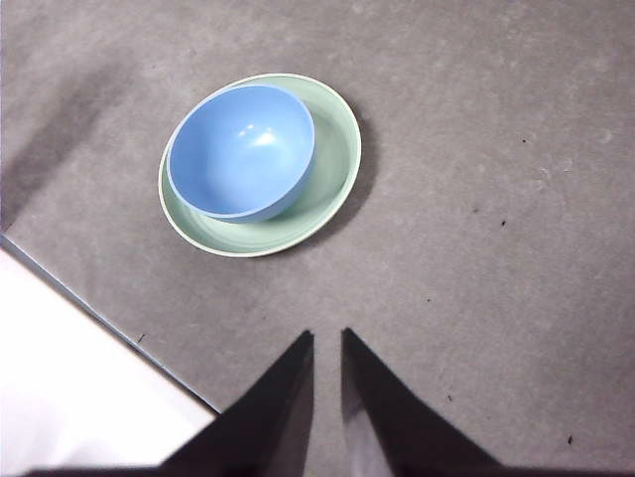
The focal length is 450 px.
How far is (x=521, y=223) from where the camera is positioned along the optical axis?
372mm

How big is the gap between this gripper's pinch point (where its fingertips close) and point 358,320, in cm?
24.7

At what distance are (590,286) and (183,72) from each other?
0.470 metres

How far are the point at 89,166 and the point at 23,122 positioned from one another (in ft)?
0.441

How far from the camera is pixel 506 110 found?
1.364 feet

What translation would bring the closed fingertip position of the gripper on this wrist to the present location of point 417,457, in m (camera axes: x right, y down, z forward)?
(0.013, 0.003, -0.056)

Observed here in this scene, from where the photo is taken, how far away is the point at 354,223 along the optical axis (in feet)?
1.317

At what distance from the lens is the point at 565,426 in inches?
12.18

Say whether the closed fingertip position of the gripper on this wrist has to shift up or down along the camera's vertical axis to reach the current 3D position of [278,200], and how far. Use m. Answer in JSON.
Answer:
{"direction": "up", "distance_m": 0.059}

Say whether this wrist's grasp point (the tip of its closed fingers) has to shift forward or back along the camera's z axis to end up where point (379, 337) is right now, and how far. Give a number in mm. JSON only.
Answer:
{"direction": "forward", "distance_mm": 235}

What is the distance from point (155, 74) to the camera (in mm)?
533

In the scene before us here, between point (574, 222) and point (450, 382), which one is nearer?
point (450, 382)

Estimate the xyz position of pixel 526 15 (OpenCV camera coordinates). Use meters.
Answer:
(0.203, -0.224, 0.455)

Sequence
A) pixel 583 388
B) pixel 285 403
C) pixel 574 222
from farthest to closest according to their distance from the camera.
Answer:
pixel 574 222 → pixel 583 388 → pixel 285 403

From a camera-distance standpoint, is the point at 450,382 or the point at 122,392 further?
the point at 122,392

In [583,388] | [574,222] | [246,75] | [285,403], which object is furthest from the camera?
[246,75]

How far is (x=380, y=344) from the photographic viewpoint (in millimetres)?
356

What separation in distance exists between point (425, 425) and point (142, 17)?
64.5 centimetres

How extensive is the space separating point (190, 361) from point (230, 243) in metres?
0.107

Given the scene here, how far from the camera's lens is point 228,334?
385 mm

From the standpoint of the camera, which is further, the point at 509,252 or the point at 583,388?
the point at 509,252

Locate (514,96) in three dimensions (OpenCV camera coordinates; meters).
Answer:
(0.176, -0.131, 0.420)

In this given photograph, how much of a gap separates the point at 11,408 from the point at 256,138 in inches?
13.05

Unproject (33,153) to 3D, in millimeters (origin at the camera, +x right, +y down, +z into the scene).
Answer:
(-339, -97, 521)

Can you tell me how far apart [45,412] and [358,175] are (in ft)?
1.145

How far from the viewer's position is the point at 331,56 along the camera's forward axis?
48.7 centimetres

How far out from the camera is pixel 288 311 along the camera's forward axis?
0.382 metres
